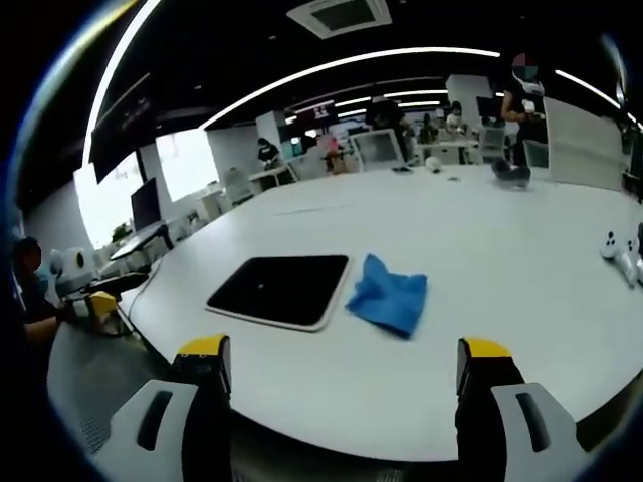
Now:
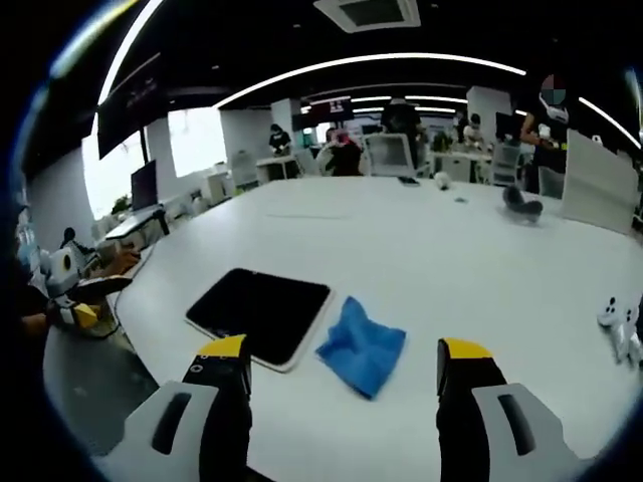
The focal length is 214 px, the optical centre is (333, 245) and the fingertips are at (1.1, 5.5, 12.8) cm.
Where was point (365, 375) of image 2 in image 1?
[398, 316]
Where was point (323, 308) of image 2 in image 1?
[344, 274]
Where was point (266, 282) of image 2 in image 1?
[285, 263]
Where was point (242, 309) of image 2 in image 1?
[264, 289]
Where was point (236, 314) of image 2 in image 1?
[258, 295]
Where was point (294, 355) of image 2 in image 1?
[324, 316]
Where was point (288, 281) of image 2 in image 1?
[306, 258]
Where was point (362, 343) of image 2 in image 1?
[388, 290]
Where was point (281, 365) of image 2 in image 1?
[313, 325]
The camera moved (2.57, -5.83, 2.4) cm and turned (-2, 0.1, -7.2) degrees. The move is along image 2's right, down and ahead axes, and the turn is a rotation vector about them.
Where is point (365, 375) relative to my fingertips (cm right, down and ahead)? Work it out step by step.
Same point in image 1: (398, 316)
Lens distortion: too large to triangulate
Estimated depth ~ 18.8 cm
Right of the camera ~ 3.3 cm
Down from the camera ~ 13.2 cm
From the fingertips = (right, down, depth) - fingertips = (3.3, 13.2, 18.8) - (1.1, 5.5, 12.8) = (2.2, 7.7, 6.0) cm
Between the fingers? no
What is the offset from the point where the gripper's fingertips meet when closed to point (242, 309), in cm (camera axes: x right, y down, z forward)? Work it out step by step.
Same point in image 1: (264, 289)
Lens distortion: too large to triangulate
Estimated depth ~ 30.6 cm
Right of the camera ~ -14.4 cm
Down from the camera ~ 10.1 cm
From the fingertips = (right, down, depth) - fingertips = (-14.4, 10.1, 30.6) - (1.1, 5.5, 12.8) = (-15.5, 4.6, 17.8) cm
Between the fingers? no
